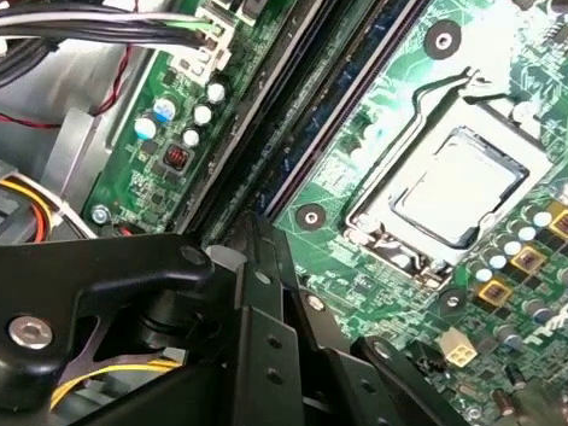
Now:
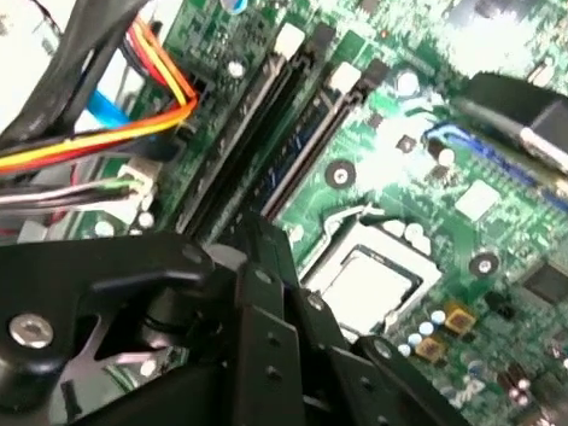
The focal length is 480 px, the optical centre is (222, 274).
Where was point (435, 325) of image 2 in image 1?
[538, 229]
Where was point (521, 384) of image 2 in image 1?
out of view
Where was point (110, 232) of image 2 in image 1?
[169, 114]
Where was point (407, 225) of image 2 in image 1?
[515, 104]
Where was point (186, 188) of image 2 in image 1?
[260, 61]
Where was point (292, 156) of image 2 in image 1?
[393, 7]
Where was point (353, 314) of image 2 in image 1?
[443, 217]
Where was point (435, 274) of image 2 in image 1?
[544, 166]
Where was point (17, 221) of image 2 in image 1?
[58, 114]
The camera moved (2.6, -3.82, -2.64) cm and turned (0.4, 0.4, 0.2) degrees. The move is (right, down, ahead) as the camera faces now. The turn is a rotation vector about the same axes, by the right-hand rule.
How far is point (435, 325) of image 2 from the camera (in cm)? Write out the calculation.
Match in image 1: (538, 229)
Lens distortion: small
Corrected for the turn = (538, 229) rotated by (-0.4, -0.4, -0.2) degrees = (533, 231)
Disparity in x = 533 - 435 = 98 px
Pixels from centre = 533 - 222 = 311 px
Depth = (focal length · move right - pixels from centre · move ahead) / disparity = (480 · 2.6 - 311 · (-2.64)) / 98 = (1248 - (-821.04)) / 98 = 2069.04 / 98 = 21.1 cm
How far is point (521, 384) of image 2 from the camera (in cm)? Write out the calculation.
Match in image 1: out of view, so can't triangulate
Depth ≈ 22.4 cm
